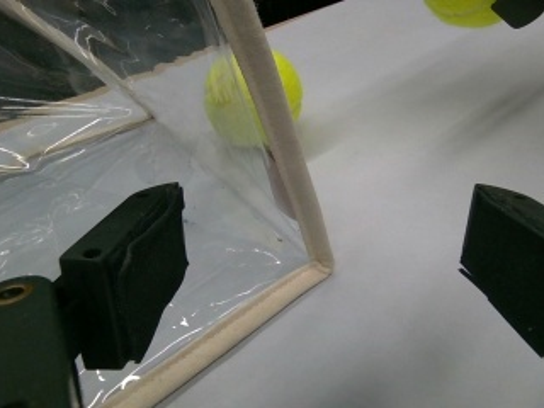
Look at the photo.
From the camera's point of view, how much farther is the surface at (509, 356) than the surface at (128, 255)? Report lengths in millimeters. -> About 52 mm
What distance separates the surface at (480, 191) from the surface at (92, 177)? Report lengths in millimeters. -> About 264 mm
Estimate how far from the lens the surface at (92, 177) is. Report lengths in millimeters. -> About 278 mm
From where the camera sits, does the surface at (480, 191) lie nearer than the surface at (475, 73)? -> Yes
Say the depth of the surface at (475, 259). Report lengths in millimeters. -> About 91 mm
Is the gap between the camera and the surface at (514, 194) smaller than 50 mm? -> No
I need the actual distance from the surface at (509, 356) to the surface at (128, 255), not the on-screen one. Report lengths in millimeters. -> About 134 mm
